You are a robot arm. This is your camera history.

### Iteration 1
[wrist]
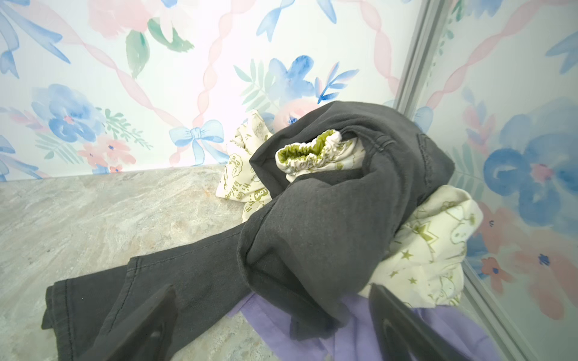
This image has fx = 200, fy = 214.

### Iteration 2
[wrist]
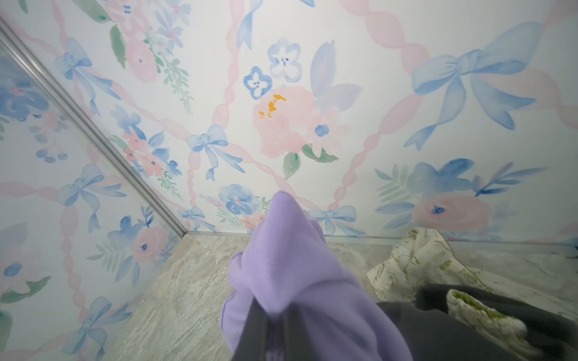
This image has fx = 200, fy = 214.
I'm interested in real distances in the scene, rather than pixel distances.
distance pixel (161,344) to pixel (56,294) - 33.0 centimetres
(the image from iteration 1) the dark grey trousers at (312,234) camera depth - 15.0 centimetres
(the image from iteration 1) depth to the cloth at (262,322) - 26.7 centimetres
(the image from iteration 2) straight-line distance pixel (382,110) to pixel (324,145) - 13.2 centimetres
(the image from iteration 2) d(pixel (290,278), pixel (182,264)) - 81.6 centimetres
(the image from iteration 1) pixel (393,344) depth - 7.9 centimetres
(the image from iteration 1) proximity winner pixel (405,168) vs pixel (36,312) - Pixel (405,168)
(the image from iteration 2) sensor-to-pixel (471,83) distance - 32.2 centimetres
